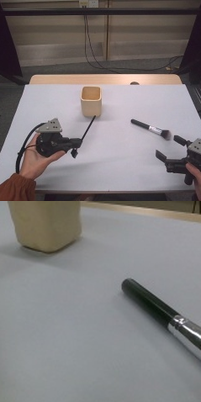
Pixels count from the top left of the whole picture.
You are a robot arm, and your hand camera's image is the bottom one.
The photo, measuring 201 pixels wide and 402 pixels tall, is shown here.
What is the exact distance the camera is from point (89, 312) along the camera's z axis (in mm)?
267

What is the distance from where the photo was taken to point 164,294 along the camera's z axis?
0.935 ft

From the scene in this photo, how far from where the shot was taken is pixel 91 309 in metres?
0.270

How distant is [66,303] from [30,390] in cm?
10.8

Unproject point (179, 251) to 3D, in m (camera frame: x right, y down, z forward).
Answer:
(0.102, -0.066, 0.363)

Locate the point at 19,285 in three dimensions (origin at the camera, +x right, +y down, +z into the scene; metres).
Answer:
(-0.097, -0.018, 0.313)

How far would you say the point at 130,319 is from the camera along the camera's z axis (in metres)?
0.255

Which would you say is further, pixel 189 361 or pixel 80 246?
pixel 80 246

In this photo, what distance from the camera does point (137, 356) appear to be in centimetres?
21.8

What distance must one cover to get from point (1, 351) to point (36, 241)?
0.625 ft

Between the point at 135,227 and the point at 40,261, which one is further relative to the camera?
the point at 135,227

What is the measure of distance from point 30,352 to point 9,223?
1.145ft

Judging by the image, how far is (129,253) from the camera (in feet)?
1.196

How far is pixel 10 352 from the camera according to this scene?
0.226m

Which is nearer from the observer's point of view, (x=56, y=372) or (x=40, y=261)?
(x=56, y=372)

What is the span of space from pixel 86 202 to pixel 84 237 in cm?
26.5

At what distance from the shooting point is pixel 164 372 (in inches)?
8.04
